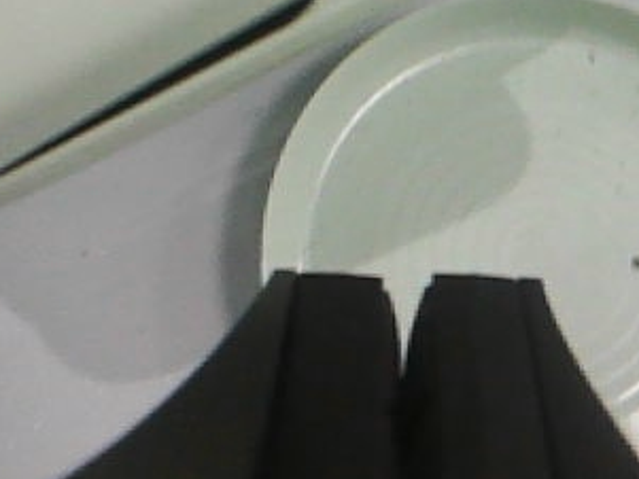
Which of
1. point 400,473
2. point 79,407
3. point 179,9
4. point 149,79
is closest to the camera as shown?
point 400,473

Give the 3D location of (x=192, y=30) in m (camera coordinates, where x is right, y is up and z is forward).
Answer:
(-0.032, 0.053, 0.263)

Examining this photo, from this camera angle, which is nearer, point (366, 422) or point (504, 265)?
point (366, 422)

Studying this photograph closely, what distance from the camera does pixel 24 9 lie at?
0.249 m

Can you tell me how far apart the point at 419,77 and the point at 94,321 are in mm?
132

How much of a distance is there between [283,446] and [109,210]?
10.64 inches

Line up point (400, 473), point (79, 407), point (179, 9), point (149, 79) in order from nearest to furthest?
point (400, 473) → point (179, 9) → point (149, 79) → point (79, 407)

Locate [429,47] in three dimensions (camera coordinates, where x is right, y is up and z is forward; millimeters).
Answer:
(37, 65, 347)

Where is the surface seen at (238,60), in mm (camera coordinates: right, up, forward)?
(-23, 51, 296)

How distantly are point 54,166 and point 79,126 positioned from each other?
0.053ft

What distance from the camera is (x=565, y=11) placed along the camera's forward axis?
345 millimetres

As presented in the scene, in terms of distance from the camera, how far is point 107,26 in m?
0.250

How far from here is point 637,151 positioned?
350 millimetres

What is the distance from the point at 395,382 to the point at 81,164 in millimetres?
227

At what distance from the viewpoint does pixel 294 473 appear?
84 millimetres

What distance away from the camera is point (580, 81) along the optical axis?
353 mm

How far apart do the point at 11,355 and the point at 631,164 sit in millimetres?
211

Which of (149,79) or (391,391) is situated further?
(149,79)

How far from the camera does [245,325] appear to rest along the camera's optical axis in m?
0.104

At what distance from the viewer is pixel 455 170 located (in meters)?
0.347

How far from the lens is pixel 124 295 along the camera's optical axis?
34.5 centimetres

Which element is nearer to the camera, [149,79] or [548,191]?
[149,79]
